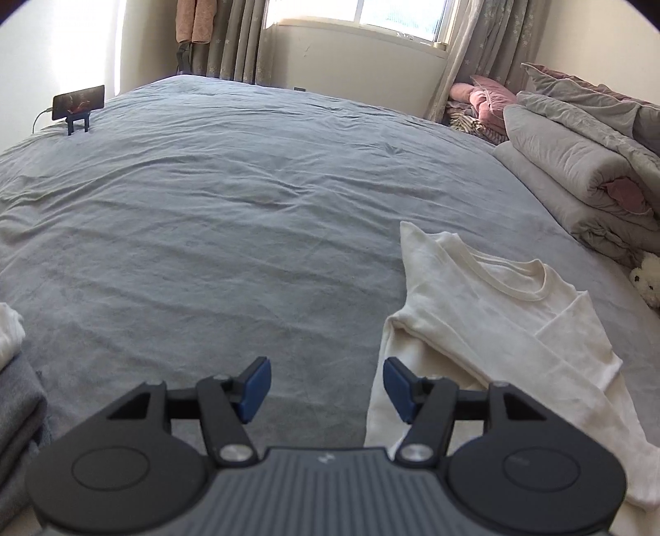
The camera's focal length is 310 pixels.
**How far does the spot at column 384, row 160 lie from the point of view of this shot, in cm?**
55.0 centimeters from the camera.

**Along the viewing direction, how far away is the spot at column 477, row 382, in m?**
It's roughly 0.199 meters from the lens.

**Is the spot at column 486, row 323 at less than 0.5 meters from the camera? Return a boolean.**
True

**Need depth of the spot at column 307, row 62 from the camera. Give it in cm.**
Roughly 181.2 centimeters.

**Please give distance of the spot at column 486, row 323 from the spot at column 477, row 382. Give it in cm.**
Straight line: 7.6 centimeters.

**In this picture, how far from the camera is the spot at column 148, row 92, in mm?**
I'd estimate 866 millimeters.

